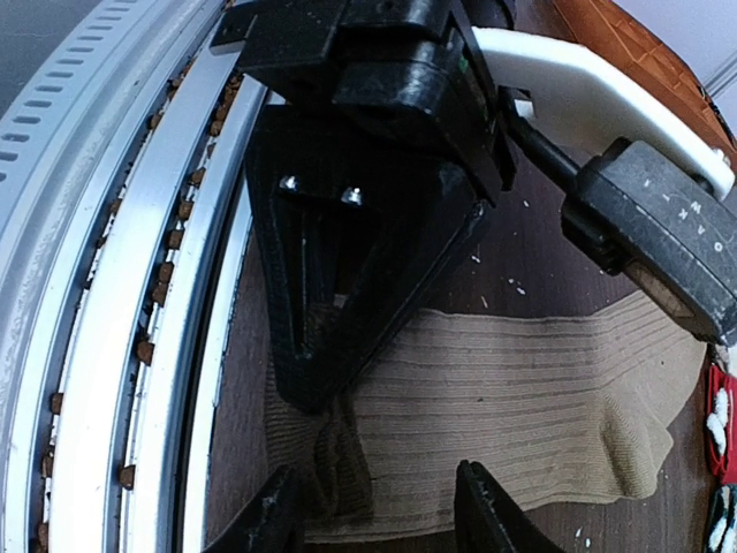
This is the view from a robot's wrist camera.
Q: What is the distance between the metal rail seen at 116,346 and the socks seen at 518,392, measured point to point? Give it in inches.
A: 6.0in.
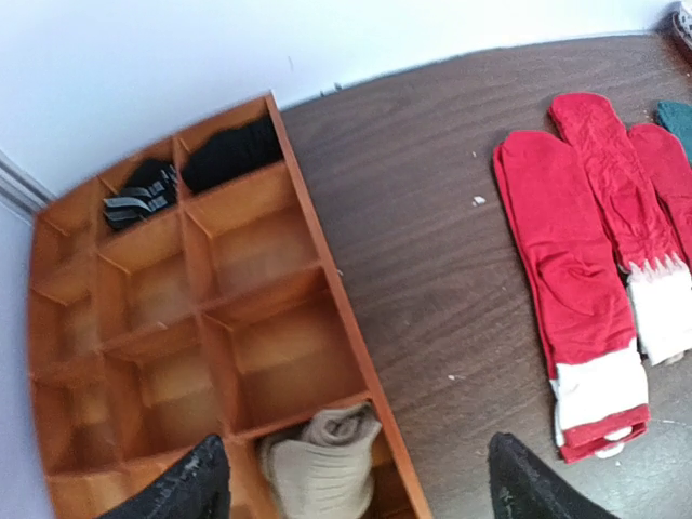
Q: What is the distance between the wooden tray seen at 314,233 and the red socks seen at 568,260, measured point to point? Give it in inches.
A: 7.3in.
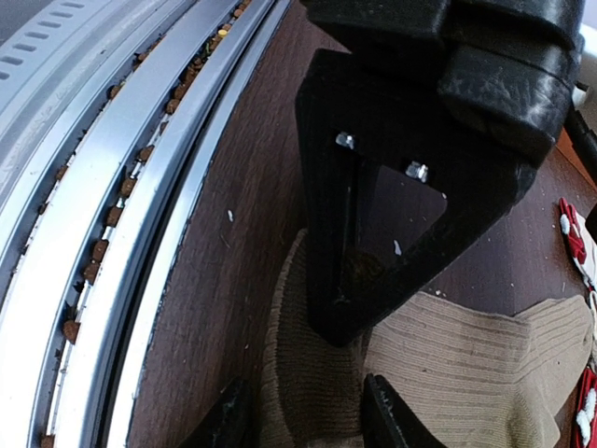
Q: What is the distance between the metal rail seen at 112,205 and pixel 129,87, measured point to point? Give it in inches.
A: 2.3in.
